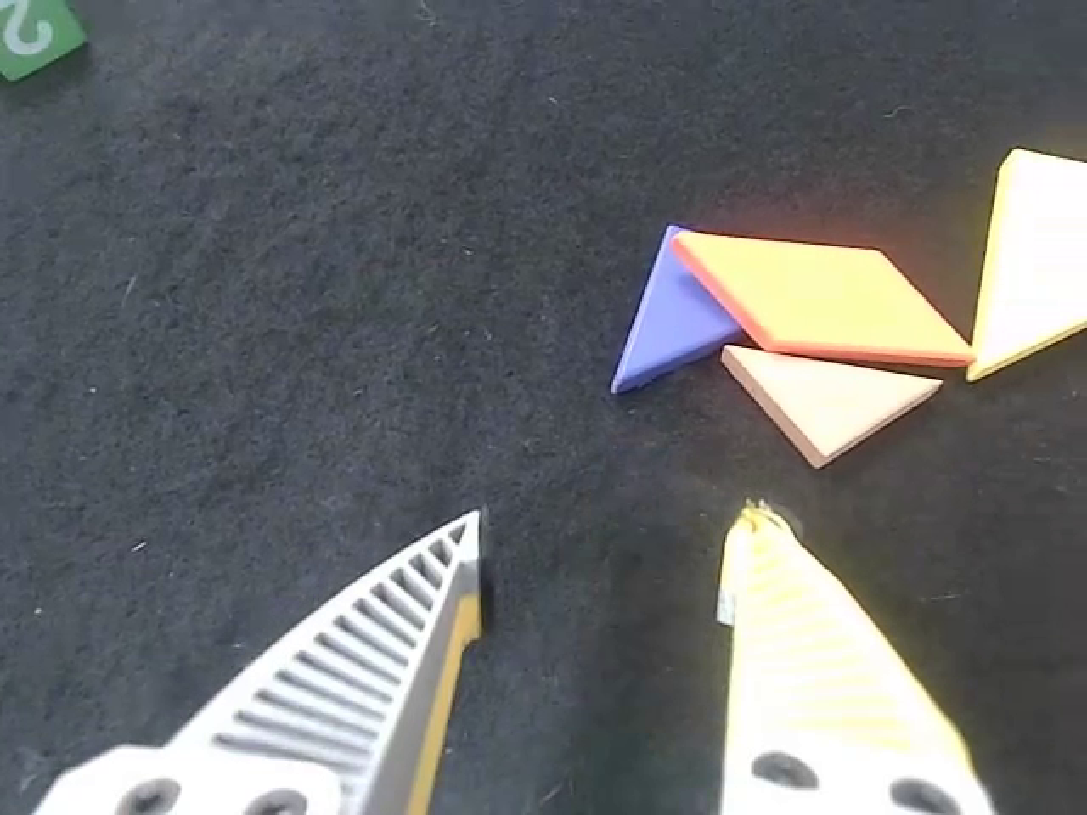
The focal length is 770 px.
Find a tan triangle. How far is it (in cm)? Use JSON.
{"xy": [827, 406], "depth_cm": 17.4}
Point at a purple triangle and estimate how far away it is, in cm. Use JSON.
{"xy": [681, 323], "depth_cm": 18.4}
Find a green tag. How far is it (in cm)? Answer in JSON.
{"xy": [39, 29], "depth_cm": 24.3}
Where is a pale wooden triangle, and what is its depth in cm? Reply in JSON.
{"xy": [1031, 301], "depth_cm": 18.4}
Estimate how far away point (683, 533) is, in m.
0.17
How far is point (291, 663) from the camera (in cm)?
9.4
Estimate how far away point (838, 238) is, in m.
0.20
